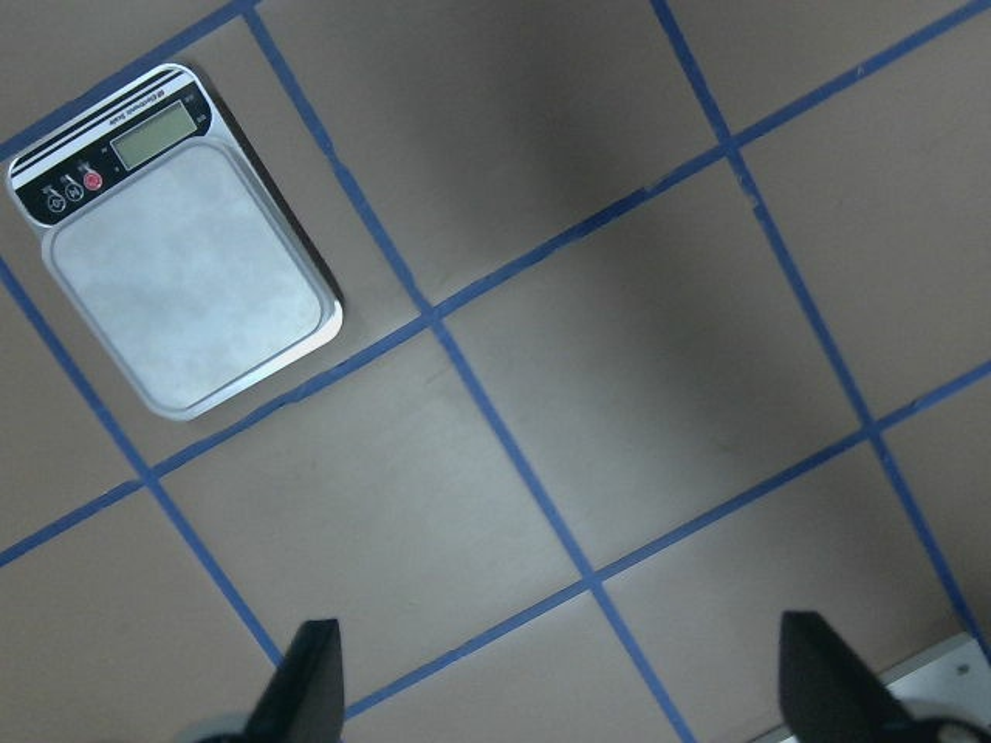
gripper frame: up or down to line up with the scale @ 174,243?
Up
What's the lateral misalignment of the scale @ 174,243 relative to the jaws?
Left 224 millimeters
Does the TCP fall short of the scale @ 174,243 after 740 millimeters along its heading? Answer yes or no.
No
